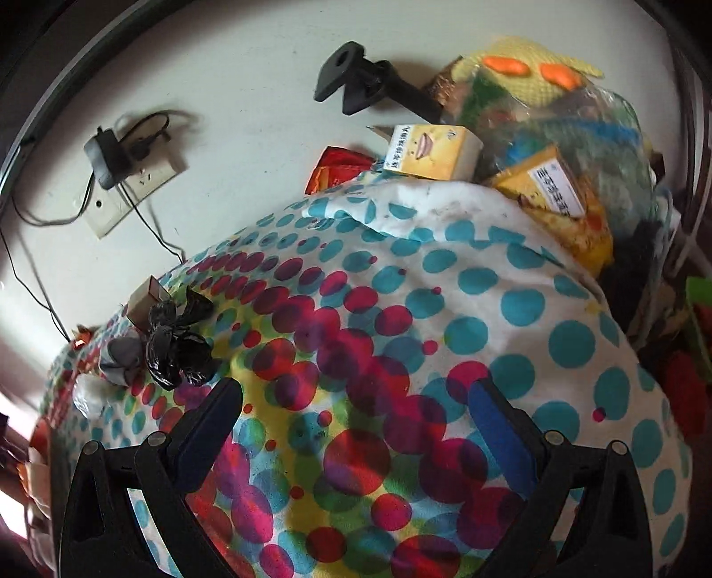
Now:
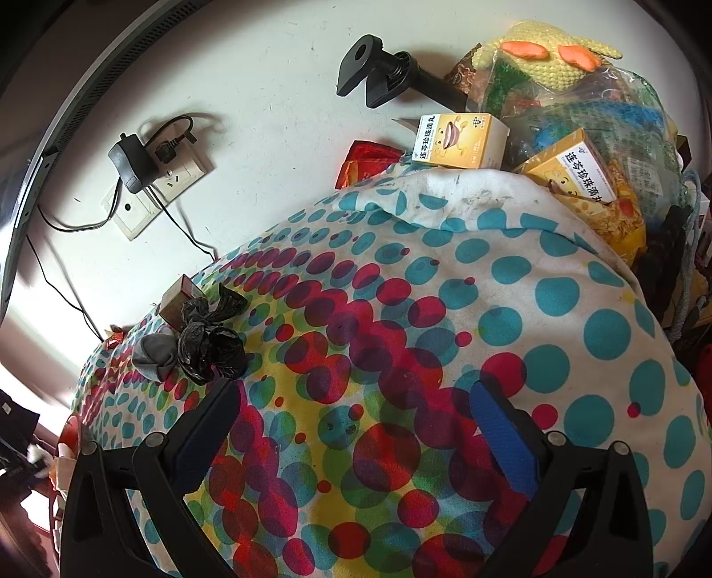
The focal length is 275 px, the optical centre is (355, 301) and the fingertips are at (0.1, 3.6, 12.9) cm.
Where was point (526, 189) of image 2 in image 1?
[495, 202]
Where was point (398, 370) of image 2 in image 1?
[365, 377]
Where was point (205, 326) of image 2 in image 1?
[173, 330]
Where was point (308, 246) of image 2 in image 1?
[276, 251]
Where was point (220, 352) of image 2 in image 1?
[188, 357]
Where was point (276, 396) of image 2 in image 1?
[245, 403]
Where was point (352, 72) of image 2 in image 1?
[331, 78]
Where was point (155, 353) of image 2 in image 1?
[122, 356]
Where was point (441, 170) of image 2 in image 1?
[412, 180]
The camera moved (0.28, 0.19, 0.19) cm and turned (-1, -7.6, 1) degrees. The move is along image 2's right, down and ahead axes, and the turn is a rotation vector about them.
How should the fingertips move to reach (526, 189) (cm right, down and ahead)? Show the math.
Match in image 1: (495, 202)
Lens distortion: too large to triangulate
Depth by eye ≈ 14.6 cm
Right of the camera ≈ 11.4 cm
Down from the camera ≈ -7.5 cm
From the fingertips = (right, down, depth) − fingertips = (11.4, -7.5, 14.6) − (0.1, 3.6, 12.9) = (11.3, -11.1, 1.7) cm
Between the fingers? no
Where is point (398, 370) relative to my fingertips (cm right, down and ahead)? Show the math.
Match in image 1: (365, 377)
Lens distortion: small
Corrected for the turn = (365, 377) rotated by (1, 7.6, -1) degrees = (403, 372)
Disparity in x = 403 − 398 = 5 px, too small to triangulate
Depth by eye ≈ 14.2 cm
Right of the camera ≈ 2.3 cm
Down from the camera ≈ 3.7 cm
From the fingertips = (right, down, depth) − fingertips = (2.3, 3.7, 14.2) − (0.1, 3.6, 12.9) = (2.2, 0.1, 1.3) cm
Between the fingers? maybe
